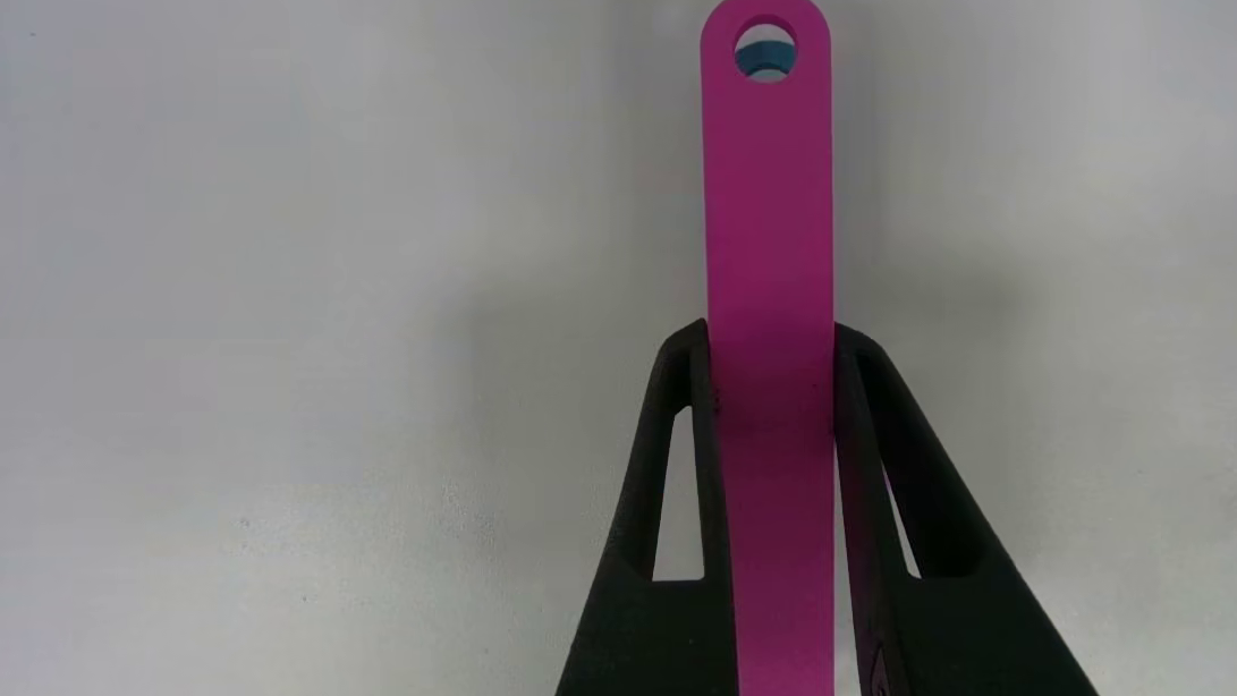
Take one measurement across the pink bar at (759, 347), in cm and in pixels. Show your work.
Physical size ~ 1.9 cm
Endpoints: (710, 349), (834, 345)
Size in pixels = sqrt((834 - 710)**2 + (349 - 345)**2) = 124 px
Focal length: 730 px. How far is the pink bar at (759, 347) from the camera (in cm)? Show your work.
Depth = focal length * physical size / size in pixels = 730 * 1.9 / 124 = 11.2 cm
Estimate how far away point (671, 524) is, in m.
0.141
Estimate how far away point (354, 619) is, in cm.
14.4
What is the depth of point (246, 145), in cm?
13.3
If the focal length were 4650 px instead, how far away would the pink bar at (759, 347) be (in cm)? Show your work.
Depth = focal length * physical size / size in pixels = 4650 * 1.9 / 124 = 71.2 cm
